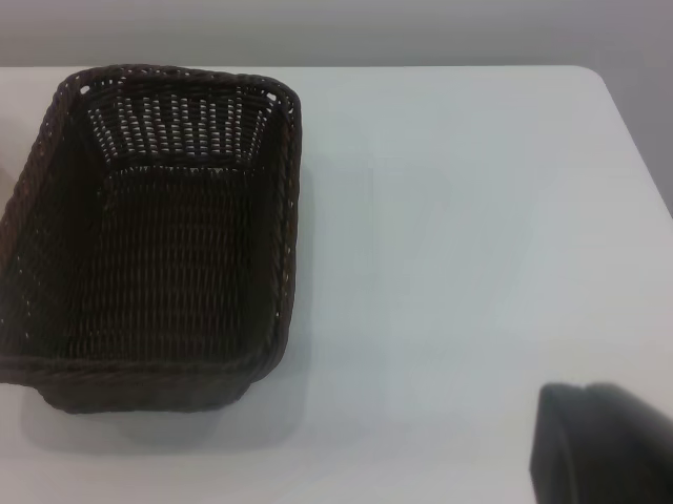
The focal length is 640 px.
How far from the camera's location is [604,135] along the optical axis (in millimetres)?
670

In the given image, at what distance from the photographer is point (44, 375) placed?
0.374m

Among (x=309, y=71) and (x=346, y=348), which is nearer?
(x=346, y=348)

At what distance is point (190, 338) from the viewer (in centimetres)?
49.6

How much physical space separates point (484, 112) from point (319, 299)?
11.80 inches

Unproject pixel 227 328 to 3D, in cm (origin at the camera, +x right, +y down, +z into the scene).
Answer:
(-8.1, 5.6, 50.3)

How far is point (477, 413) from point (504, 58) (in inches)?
20.33

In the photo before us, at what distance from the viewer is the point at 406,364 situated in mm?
499

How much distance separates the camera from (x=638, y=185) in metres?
0.628

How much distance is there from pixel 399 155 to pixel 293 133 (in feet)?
0.482

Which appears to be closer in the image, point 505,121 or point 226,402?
point 226,402

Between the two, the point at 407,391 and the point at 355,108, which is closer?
the point at 407,391

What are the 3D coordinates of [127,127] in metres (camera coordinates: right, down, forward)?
(-0.184, -0.118, 0.583)

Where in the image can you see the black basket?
[158, 391]

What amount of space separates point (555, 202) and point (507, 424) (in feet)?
0.782

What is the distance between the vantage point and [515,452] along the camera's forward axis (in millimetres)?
459

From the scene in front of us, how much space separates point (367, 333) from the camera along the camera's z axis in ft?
1.689

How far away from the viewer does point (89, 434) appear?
18.10 inches
